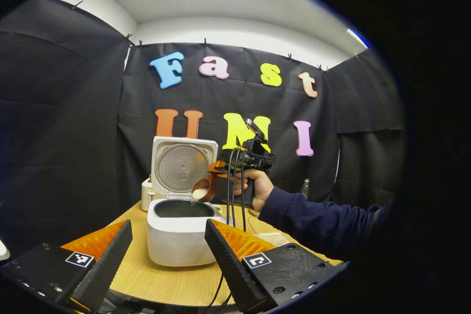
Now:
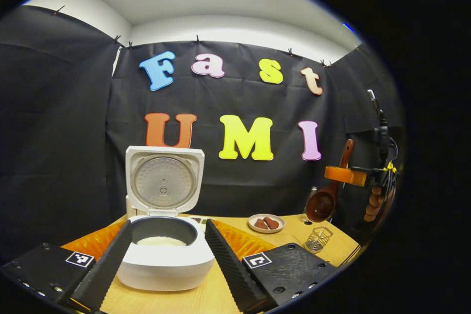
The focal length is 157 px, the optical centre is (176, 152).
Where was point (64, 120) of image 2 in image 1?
[79, 113]
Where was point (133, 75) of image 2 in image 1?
[143, 72]
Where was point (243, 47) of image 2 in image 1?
[247, 52]
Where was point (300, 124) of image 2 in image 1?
[295, 123]
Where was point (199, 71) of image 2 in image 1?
[206, 72]
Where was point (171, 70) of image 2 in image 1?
[180, 70]
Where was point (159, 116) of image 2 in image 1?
[168, 112]
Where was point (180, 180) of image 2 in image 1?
[197, 167]
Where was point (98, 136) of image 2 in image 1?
[110, 129]
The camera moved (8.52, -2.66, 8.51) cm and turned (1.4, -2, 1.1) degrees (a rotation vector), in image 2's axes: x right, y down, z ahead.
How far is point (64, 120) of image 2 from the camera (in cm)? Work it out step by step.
Same point in image 1: (79, 113)
Lens distortion: too large to triangulate
Depth ≈ 68.0 cm
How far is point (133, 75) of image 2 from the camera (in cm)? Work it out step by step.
Same point in image 1: (143, 72)
Lens distortion: too large to triangulate
Depth ≈ 97.9 cm
